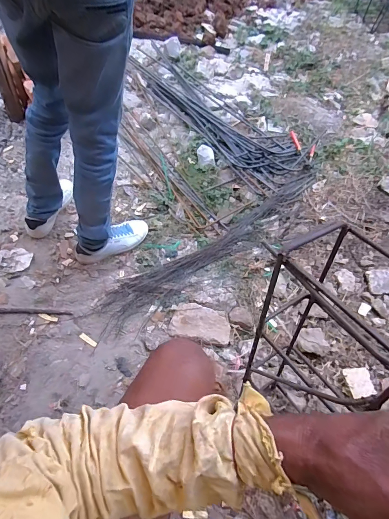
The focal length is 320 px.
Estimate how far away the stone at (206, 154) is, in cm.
134.7
